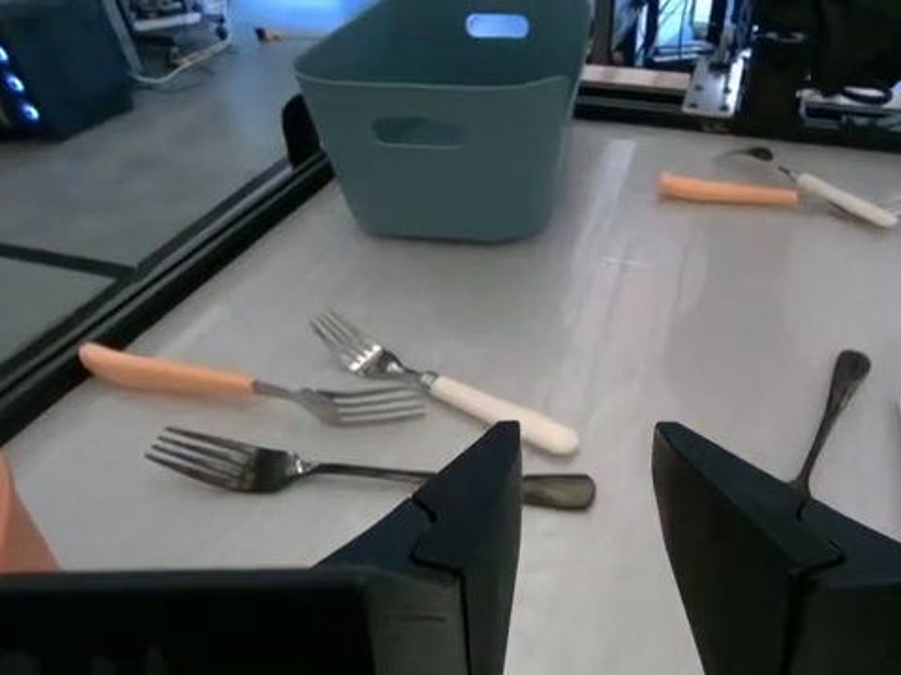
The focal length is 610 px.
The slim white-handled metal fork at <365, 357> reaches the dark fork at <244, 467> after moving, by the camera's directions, 4.2 centimeters left, 5.2 centimeters down and 6.0 centimeters back.
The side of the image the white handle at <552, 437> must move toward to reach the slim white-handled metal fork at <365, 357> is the left.
